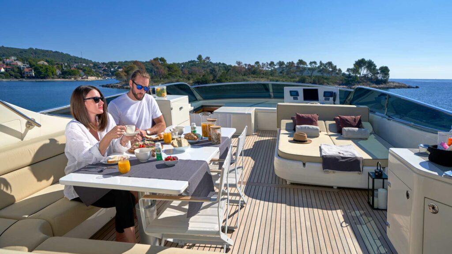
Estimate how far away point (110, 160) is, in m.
1.93
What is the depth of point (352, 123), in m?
4.00
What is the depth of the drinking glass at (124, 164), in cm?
165.4
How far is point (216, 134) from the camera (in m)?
2.31
